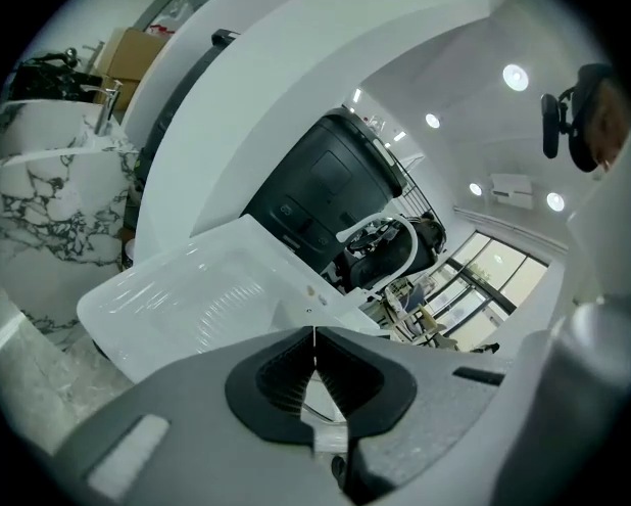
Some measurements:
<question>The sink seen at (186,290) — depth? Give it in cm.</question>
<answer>Around 21.6 cm.</answer>
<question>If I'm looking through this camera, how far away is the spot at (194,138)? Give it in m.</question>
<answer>Roughly 0.221 m from the viewpoint.</answer>
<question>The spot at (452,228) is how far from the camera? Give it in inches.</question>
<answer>About 214.9 in.</answer>
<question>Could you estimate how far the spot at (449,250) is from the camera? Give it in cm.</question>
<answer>I'd estimate 570.0 cm.</answer>
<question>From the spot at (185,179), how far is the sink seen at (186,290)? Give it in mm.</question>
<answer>The distance is about 238 mm.</answer>
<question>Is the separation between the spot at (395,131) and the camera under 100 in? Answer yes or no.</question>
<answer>no</answer>
